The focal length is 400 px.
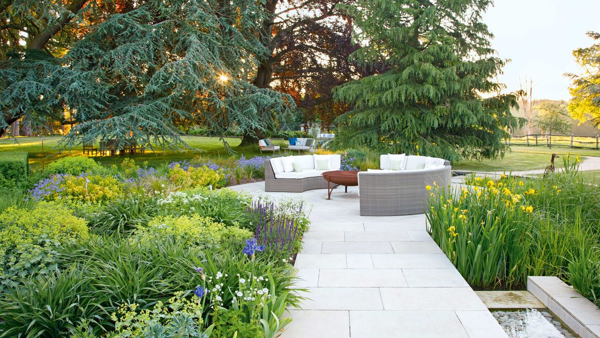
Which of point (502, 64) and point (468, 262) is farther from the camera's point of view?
point (502, 64)

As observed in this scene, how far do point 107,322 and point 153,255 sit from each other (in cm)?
79

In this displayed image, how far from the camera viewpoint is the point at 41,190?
19.8 ft

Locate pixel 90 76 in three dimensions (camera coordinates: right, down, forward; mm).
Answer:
(-6743, -2983, 12820)

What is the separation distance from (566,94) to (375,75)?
59.7 ft

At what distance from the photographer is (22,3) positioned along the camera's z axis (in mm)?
12211

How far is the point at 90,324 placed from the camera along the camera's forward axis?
246 cm

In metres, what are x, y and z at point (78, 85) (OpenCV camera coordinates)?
(-6.80, -2.57, 12.23)

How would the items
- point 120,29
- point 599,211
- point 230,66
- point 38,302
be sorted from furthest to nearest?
point 230,66 → point 120,29 → point 599,211 → point 38,302

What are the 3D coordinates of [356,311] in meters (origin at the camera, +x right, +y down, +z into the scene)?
(0.41, 1.05, 2.94)

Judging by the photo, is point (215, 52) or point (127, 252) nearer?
point (127, 252)

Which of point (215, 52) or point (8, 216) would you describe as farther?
point (215, 52)

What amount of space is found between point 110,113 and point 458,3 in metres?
12.8

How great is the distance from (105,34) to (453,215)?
13848 mm

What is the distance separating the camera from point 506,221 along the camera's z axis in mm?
3758

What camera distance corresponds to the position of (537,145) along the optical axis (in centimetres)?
2806

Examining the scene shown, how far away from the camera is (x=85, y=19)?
14.4 m

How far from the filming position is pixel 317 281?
3.55 metres

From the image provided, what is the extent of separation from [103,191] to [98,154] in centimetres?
1465

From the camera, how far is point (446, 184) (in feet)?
22.1

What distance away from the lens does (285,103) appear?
15.4 metres

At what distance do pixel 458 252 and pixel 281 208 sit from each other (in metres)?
2.28

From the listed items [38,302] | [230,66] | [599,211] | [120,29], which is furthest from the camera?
[230,66]
